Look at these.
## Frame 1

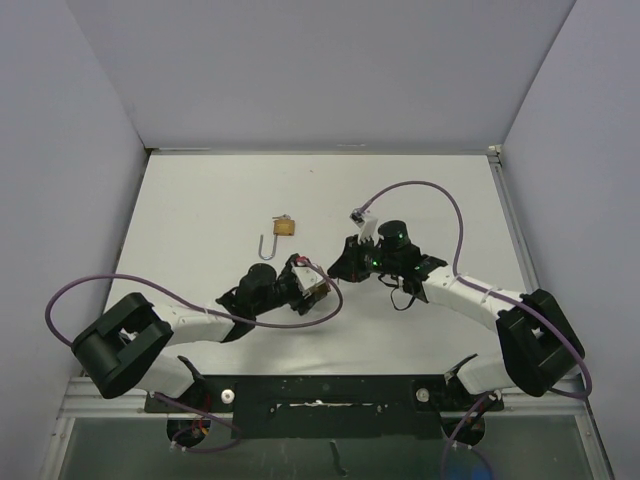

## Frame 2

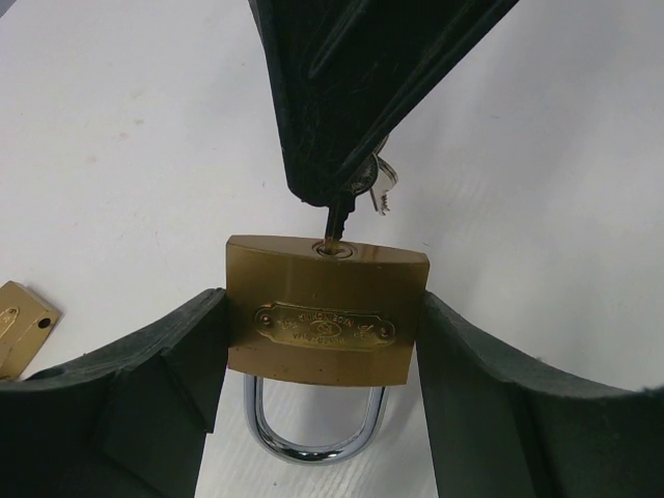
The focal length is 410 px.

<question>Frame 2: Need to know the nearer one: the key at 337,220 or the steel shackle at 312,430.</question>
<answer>The key is the nearer one.</answer>
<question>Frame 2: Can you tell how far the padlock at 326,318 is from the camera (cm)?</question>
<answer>Roughly 13.5 centimeters.</answer>
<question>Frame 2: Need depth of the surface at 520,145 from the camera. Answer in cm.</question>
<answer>Depth: 23.9 centimeters.</answer>
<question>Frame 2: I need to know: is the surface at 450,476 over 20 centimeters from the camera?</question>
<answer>no</answer>
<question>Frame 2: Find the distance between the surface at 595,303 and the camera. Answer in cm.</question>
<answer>That's 19.9 centimeters.</answer>
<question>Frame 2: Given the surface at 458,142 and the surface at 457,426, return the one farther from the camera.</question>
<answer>I think the surface at 458,142.</answer>
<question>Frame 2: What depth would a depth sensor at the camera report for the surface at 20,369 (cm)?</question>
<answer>Approximately 25.5 centimeters.</answer>
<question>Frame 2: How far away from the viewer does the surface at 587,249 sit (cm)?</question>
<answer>Roughly 20.9 centimeters.</answer>
